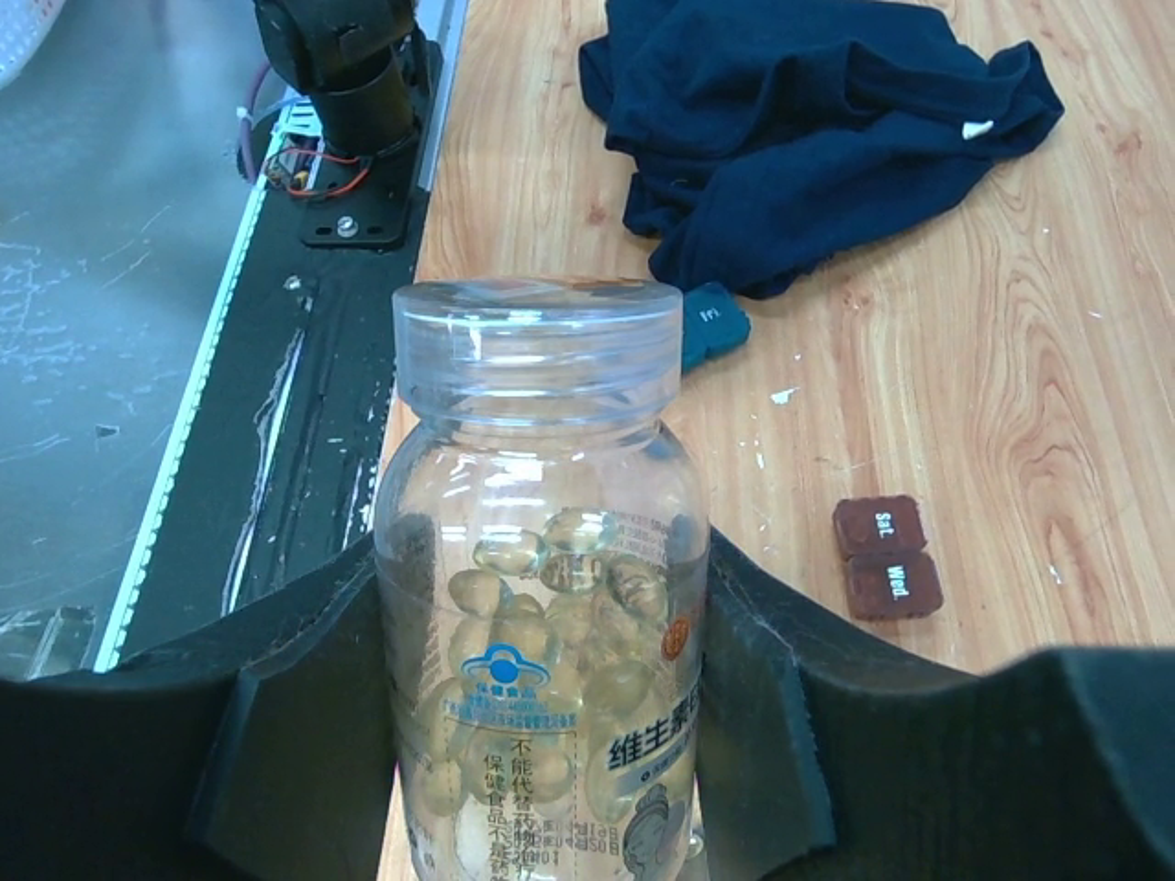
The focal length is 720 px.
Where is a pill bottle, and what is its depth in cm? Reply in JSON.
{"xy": [544, 531], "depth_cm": 8.5}
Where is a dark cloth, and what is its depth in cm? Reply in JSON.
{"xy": [790, 129], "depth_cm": 42.6}
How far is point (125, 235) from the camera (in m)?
0.487
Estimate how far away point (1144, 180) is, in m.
0.450
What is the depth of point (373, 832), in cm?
10.9
